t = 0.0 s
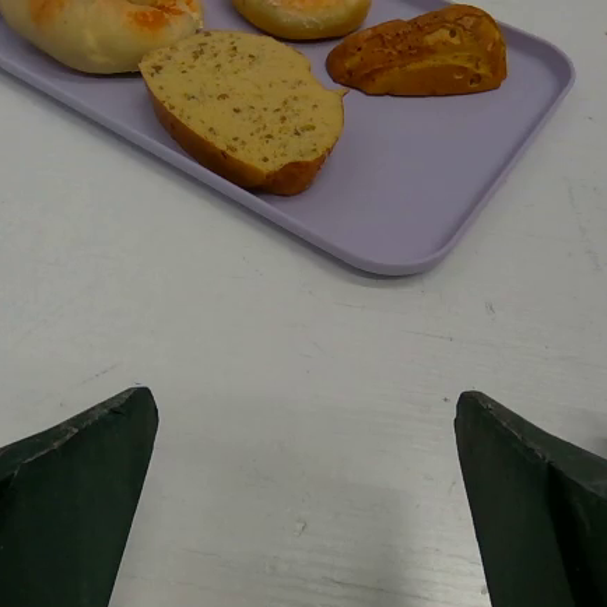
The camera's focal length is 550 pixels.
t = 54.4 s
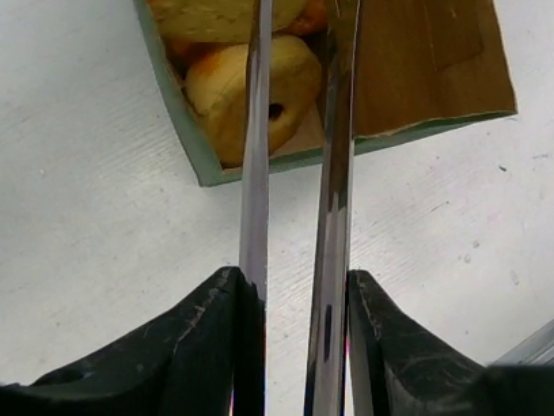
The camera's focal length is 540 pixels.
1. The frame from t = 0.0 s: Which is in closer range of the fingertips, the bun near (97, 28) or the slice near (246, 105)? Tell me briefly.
The slice, it's closer.
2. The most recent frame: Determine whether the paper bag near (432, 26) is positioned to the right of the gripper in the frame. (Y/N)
Y.
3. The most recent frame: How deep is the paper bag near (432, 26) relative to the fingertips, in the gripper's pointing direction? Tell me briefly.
The paper bag near (432, 26): 5.1 in.
